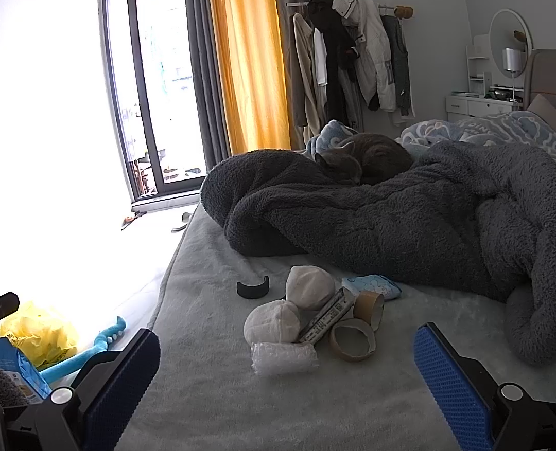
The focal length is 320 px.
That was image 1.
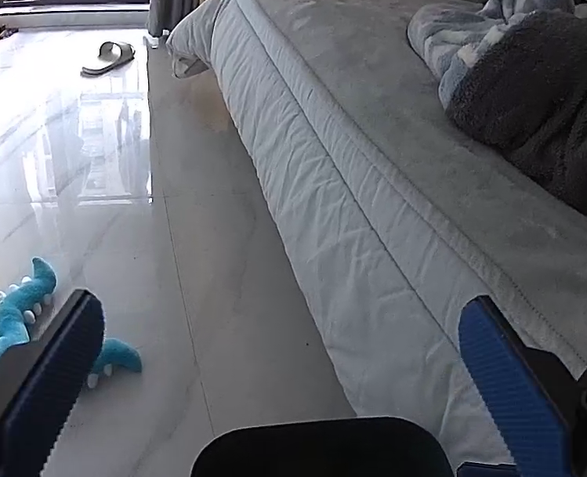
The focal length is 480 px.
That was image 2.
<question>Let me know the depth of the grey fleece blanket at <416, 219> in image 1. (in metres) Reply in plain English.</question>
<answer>I'd say 0.457 metres.</answer>
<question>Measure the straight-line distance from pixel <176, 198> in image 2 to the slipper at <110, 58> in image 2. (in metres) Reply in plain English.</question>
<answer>Approximately 0.801 metres.</answer>
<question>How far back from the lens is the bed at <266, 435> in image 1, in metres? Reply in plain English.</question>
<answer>Roughly 0.235 metres.</answer>
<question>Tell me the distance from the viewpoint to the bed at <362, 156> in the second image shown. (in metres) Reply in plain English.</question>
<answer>About 0.524 metres.</answer>
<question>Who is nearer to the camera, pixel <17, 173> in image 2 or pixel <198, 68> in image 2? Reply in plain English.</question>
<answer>Pixel <17, 173> in image 2 is the nearer one.</answer>
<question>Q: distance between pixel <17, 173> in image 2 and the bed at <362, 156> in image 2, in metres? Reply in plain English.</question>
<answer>About 0.863 metres, straight-line.</answer>
